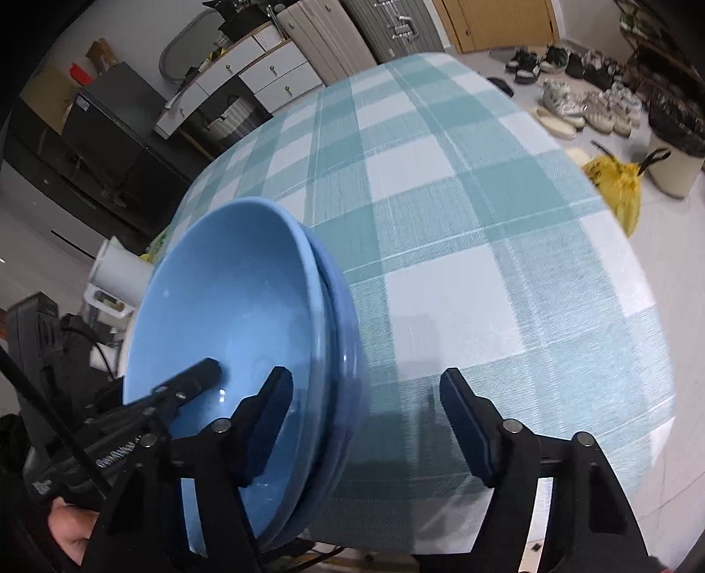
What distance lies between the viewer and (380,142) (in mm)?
264

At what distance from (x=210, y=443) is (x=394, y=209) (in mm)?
206

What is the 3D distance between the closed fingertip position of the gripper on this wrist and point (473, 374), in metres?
0.061

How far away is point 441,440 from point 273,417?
9.6 centimetres

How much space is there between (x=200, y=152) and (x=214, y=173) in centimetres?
148.6

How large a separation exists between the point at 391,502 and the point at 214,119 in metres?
1.790

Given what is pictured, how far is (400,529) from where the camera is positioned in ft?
0.393

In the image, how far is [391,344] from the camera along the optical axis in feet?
0.561

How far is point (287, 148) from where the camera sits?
1.192 feet

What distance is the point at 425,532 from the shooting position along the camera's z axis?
113 mm

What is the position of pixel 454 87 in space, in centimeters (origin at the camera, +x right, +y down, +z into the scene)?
(11.9, -29.3, 26.1)

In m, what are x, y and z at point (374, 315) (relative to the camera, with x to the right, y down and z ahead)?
(0.006, 0.007, 0.184)

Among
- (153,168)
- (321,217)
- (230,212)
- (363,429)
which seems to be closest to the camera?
(230,212)

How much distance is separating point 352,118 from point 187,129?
5.457 feet

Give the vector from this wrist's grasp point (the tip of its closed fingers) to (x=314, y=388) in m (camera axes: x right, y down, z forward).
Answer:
(-0.015, -0.014, -0.061)

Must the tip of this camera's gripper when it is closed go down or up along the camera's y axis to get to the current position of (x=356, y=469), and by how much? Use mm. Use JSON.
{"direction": "down", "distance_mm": 66}

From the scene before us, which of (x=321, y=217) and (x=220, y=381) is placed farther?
(x=321, y=217)

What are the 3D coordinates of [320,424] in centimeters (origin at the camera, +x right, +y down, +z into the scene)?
(-1.2, 3.2, 6.7)

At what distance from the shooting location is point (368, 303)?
190 mm

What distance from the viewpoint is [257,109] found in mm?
1250

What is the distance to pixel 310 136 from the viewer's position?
0.347 meters

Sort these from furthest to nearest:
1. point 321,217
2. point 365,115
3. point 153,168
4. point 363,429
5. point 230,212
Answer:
point 153,168 > point 365,115 > point 321,217 > point 363,429 > point 230,212

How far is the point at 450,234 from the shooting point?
7.19 inches

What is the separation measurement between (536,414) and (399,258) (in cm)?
13.8

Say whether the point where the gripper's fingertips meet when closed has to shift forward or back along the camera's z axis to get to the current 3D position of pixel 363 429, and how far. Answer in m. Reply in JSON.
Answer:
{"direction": "forward", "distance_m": 0.027}

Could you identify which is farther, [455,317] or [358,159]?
[358,159]

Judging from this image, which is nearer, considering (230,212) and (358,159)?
(230,212)
